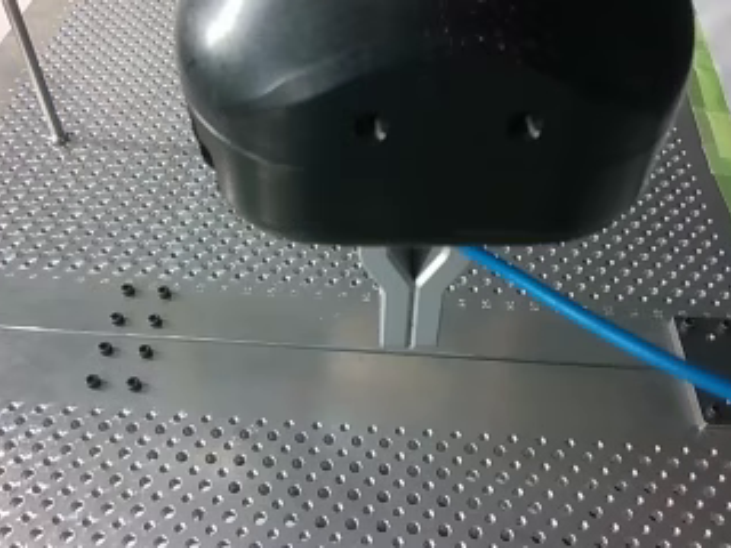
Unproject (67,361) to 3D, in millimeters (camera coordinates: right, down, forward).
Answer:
(-227, 67, 525)

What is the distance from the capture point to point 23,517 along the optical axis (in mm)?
445

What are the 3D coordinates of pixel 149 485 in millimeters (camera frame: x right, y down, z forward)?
(-146, 143, 466)

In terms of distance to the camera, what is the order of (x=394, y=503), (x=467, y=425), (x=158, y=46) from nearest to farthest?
(x=394, y=503), (x=467, y=425), (x=158, y=46)

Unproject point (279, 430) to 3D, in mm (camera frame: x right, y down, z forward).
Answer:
(-61, 112, 492)

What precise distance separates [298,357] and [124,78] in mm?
434

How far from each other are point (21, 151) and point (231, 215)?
0.23m

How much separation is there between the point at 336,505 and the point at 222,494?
0.08 meters

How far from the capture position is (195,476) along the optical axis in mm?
466

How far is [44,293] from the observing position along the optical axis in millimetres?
570

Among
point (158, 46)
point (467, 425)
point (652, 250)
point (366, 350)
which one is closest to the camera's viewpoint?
point (467, 425)

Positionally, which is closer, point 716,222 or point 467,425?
point 467,425

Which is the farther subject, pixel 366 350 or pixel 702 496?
pixel 366 350

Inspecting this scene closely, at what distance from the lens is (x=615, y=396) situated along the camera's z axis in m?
0.52

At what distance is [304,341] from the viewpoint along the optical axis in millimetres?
545

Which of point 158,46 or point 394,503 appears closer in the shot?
point 394,503

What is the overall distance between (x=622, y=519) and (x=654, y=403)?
0.10 meters

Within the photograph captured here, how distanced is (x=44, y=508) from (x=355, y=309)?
0.27m

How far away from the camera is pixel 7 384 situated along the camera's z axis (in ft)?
1.67

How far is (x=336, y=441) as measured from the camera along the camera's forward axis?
19.18 inches

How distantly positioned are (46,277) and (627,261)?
49.8 cm

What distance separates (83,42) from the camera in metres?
0.83

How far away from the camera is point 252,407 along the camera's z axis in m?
0.50
